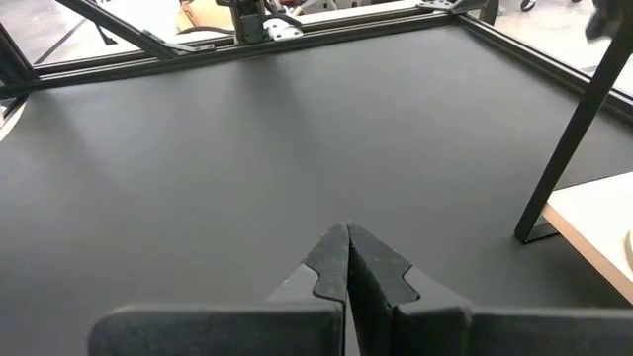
Estimate the camera's range to the point at (410, 66). Use inches.
Around 18.3 inches

Is the point at (542, 65) or the point at (267, 138) the nearer one?
The point at (267, 138)

For this image, is the point at (347, 206) less than 20 inches away from the camera?
Yep

What's the range from the camera to the point at (394, 185) (inches)?
Around 11.7 inches

Check whether the point at (91, 106) lies at a greater depth than the point at (208, 164).
Yep

